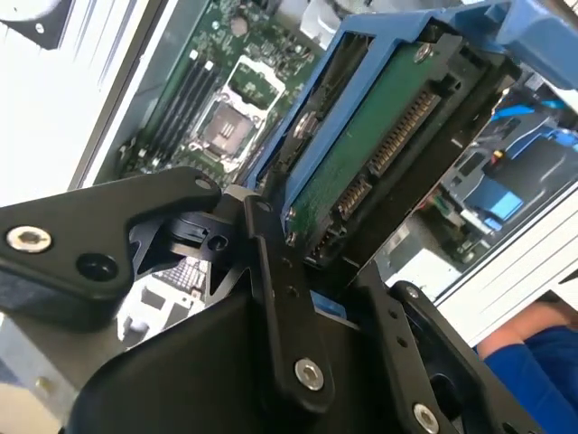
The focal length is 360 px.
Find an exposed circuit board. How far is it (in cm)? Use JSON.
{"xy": [246, 65], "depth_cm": 43.6}
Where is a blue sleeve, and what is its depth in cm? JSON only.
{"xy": [515, 365], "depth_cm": 76.9}
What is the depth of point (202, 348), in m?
0.066
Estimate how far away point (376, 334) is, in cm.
8.7
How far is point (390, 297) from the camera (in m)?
0.102
